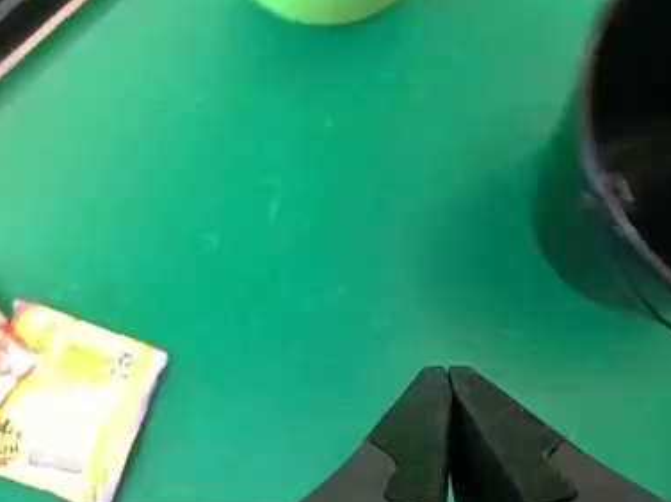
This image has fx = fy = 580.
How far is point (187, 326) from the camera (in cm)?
28.3
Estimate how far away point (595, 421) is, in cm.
28.6
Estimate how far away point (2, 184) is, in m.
0.287
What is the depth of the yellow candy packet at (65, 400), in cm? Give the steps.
Real span ≈ 7.7 cm
Endpoints: (34, 486), (94, 326)
Apparent span = sqrt((94 - 34)^2 + (486 - 326)^2) = 171 px
Distance from the camera = focal length * real span / apparent span = 580 * 7.7 / 171 = 26.1 cm
